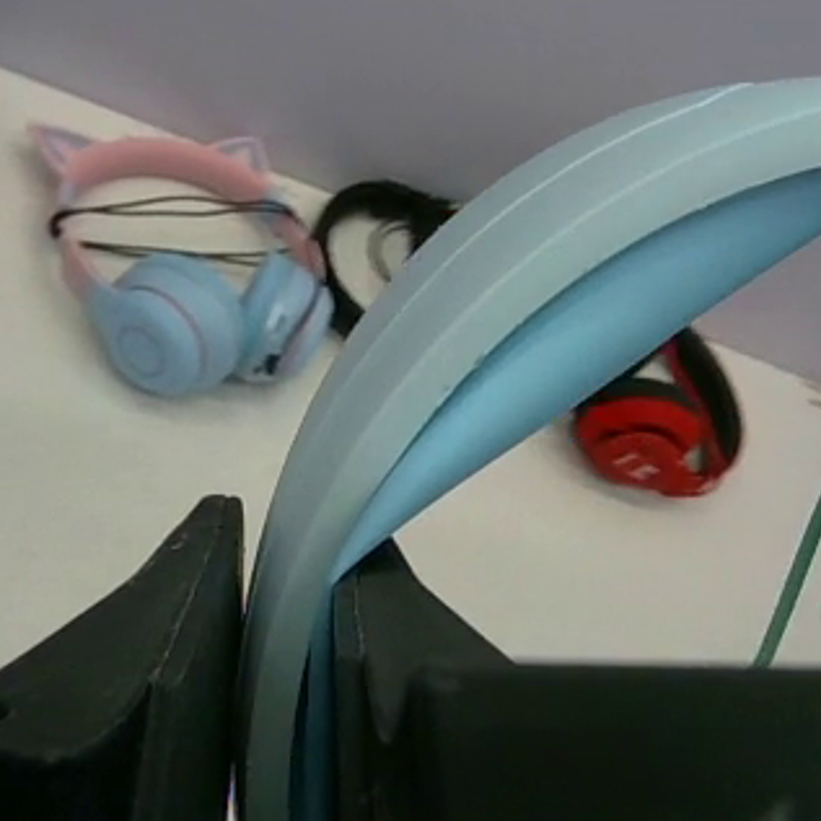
Turn the image upside down: which of the ear cup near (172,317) or the headband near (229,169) would now appear higher?
=> The ear cup
Scanning the photo bottom row first and moving up, which gets encountered earlier, the ear cup or the headband?
=> The ear cup
